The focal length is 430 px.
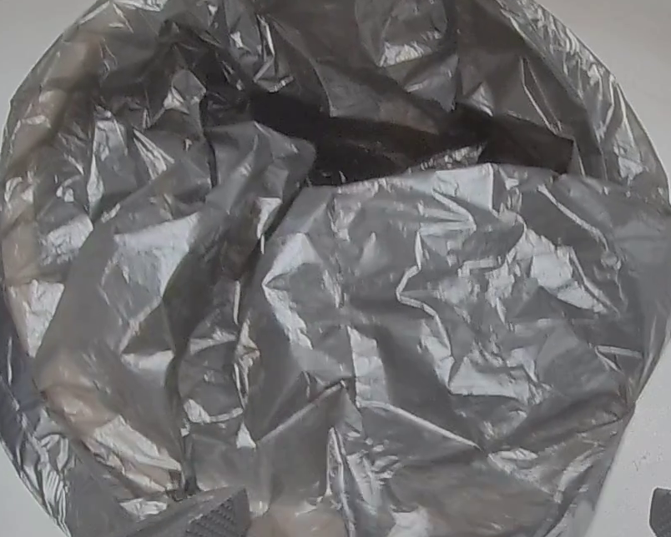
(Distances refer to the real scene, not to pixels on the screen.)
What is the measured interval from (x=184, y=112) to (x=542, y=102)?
131 millimetres

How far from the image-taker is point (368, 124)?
0.582ft

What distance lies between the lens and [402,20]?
14.8 centimetres

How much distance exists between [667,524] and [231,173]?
158mm

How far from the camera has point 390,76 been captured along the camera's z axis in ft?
0.527

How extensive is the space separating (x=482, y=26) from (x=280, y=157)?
9.1 cm

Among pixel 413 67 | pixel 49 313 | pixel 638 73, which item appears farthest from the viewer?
pixel 638 73

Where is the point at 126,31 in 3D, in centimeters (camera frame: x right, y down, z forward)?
(-6.9, -7.4, 12.6)

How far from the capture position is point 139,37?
0.419 feet

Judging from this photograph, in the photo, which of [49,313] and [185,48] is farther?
[185,48]

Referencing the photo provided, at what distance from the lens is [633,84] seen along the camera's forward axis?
49.1 cm

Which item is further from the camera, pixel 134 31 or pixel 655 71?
pixel 655 71

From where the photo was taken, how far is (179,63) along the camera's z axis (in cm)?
13.5

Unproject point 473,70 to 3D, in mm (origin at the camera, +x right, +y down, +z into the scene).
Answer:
(51, -79, 156)

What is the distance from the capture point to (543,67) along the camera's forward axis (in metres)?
0.146

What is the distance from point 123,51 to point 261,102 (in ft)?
0.169

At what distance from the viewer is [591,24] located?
0.519 m

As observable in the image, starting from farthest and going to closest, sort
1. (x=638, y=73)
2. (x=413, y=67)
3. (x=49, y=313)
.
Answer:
(x=638, y=73) > (x=413, y=67) > (x=49, y=313)

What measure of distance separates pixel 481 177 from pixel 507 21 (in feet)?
0.212

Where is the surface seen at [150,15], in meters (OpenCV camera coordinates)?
(-0.063, -0.081, 0.128)

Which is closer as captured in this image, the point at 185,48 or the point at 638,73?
the point at 185,48

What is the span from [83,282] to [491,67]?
15.7 cm

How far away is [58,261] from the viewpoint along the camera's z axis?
0.374 feet
